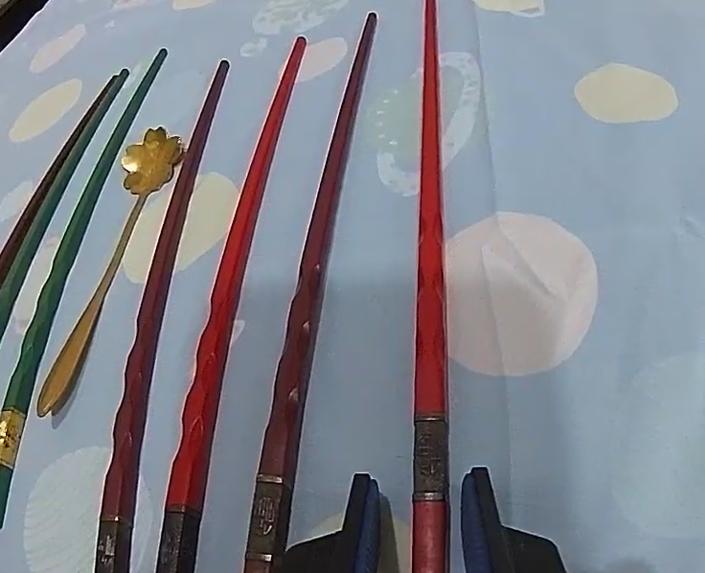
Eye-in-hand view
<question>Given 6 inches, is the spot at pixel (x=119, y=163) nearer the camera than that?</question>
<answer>no</answer>
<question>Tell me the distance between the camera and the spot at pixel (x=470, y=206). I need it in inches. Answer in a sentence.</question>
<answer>Its depth is about 6.5 inches.</answer>
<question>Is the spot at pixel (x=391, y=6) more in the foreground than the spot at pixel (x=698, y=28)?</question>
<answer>no</answer>
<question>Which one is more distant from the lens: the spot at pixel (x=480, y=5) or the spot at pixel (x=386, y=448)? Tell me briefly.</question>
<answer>Farther: the spot at pixel (x=480, y=5)</answer>
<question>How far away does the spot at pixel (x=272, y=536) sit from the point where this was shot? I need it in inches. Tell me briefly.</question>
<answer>4.9 inches from the camera.</answer>
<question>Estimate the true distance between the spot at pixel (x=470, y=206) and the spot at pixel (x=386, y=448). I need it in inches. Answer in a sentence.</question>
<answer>The distance is about 2.9 inches.</answer>
